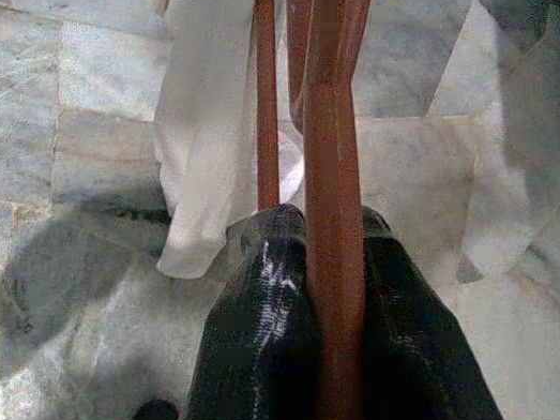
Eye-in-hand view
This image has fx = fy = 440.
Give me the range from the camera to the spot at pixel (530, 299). I'd estimate 82.0cm.
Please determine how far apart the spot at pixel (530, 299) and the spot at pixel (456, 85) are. 43.7cm or so.
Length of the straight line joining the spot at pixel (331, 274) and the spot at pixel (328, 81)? roughly 2.9cm
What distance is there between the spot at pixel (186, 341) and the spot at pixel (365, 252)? Roughly 61.0cm.
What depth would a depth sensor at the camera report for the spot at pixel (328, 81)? About 6.5cm from the camera.
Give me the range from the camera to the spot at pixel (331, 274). About 6.2cm from the camera.
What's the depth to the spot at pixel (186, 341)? The depth is 62.8cm.
